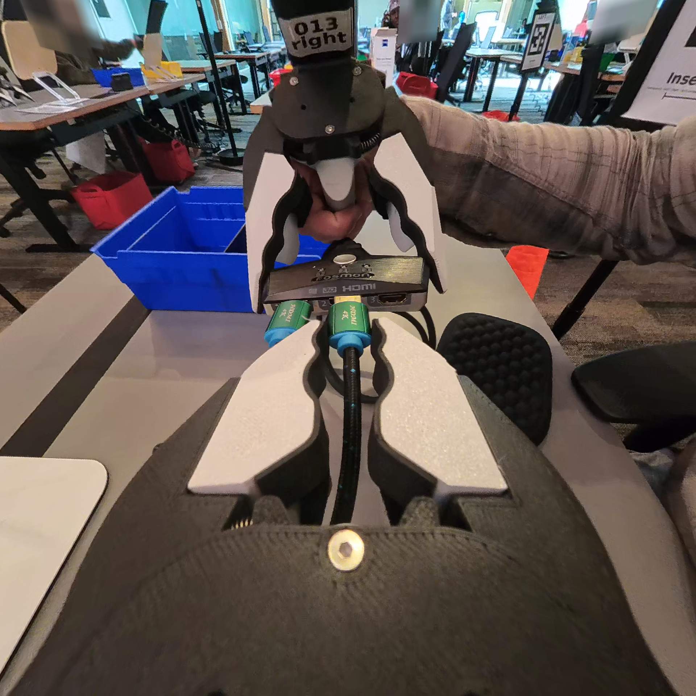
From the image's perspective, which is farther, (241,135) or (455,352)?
(241,135)

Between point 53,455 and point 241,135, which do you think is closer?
point 53,455

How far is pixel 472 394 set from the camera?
8.6 centimetres

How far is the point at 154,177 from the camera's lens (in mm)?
2788

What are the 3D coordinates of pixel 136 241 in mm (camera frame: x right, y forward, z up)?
(-300, 413, 150)

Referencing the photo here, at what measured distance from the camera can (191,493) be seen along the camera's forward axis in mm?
62

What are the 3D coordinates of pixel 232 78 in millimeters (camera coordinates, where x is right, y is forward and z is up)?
(-1654, 4183, 3861)

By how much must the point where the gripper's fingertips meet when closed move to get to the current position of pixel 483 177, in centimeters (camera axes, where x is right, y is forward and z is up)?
(12.3, 12.3, 14.5)

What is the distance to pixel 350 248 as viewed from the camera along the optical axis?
199 millimetres

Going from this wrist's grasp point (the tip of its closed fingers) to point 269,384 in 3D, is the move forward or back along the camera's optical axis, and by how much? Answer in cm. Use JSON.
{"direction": "back", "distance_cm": 5.3}

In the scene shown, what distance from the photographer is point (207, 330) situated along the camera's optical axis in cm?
40.3

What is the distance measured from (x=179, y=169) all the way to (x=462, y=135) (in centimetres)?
338.3

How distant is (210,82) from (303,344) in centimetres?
489.9

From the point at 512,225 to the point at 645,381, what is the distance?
0.700ft

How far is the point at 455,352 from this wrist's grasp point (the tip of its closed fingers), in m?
0.240

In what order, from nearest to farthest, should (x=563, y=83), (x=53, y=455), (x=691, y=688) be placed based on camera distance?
(x=691, y=688) < (x=53, y=455) < (x=563, y=83)

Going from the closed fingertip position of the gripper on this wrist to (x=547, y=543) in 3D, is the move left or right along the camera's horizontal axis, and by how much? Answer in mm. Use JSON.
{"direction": "right", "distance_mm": 36}

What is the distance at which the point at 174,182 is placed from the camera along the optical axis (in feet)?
9.312

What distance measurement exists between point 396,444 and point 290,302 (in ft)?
0.340

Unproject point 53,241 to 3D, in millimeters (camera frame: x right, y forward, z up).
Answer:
(-2108, 2093, 763)

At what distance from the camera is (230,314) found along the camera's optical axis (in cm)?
42.6

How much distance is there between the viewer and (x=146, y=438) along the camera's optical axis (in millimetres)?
297

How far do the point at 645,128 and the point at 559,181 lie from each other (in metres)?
0.353

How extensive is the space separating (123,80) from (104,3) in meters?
4.154

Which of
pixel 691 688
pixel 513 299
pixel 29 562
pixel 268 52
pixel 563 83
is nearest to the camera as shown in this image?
pixel 691 688

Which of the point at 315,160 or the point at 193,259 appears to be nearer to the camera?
the point at 315,160

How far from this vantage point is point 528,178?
0.867ft
